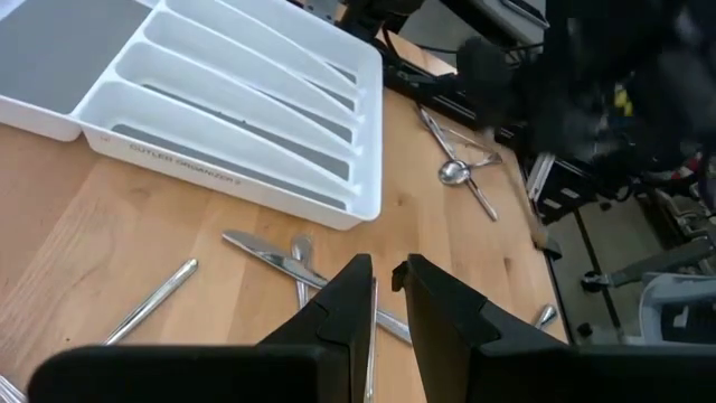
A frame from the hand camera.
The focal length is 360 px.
<question>How far is the knife at 244,240 laterally from where the fingertips are?</question>
<answer>left 4.5 in</answer>
<question>Lateral shift needed to align the end effector with the slim handle at 145,308?</question>
<answer>left 6.6 in</answer>
<question>What forward distance along the approach axis separates the fingertips from the slim handle at 145,308?</question>
<answer>around 4.8 in</answer>
<question>What is the two-direction offset between the gripper axis and the white tray at 219,91?</question>
<answer>left 6.1 in; up 1.5 in</answer>
<question>If we only count the gripper's forward direction, how far is the knife at 244,240 from the fingertips?</question>
<answer>around 7.7 in</answer>
